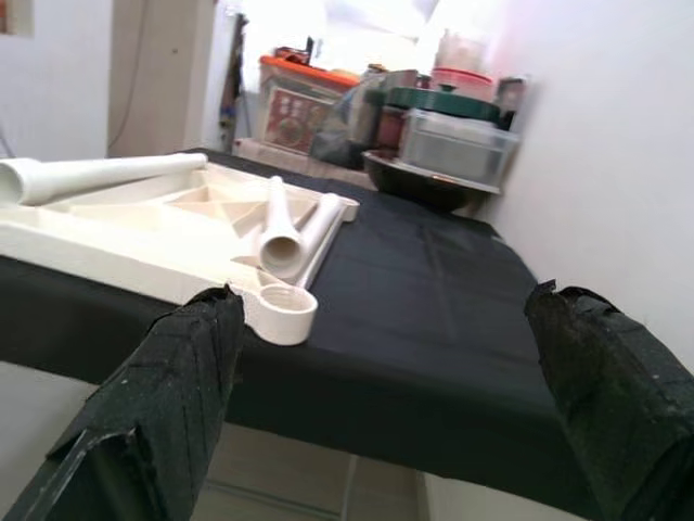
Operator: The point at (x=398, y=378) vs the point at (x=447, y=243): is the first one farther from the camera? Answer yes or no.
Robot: no
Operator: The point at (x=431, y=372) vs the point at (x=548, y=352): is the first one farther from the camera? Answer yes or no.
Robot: yes
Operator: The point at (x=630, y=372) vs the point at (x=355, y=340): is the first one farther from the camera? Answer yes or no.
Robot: no
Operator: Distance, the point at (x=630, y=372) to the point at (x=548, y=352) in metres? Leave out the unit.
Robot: 0.025
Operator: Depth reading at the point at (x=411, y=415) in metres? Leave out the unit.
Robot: 0.399
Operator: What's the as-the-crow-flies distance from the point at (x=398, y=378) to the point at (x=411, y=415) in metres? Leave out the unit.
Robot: 0.035
